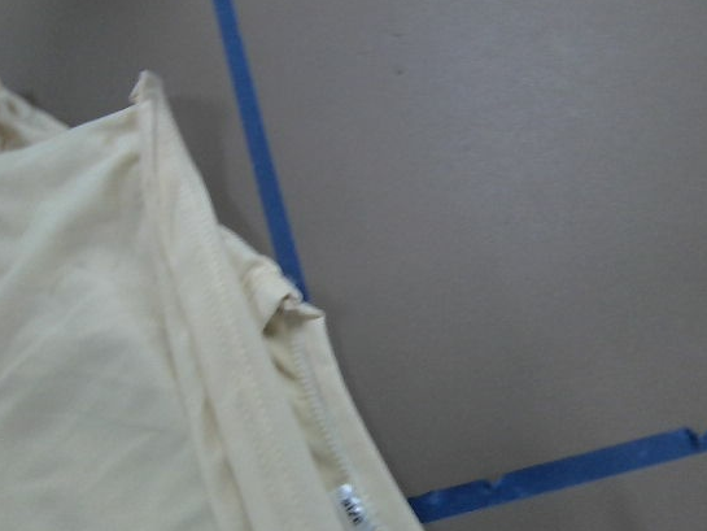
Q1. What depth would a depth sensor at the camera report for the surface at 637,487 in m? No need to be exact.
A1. 0.22 meters

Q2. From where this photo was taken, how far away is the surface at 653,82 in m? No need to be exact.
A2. 0.26 meters

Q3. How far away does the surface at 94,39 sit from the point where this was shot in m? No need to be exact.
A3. 0.32 meters

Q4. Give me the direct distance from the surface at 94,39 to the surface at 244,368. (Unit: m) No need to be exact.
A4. 0.20 meters

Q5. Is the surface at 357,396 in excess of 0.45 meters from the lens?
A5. nope

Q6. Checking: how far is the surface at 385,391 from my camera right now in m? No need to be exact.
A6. 0.24 meters

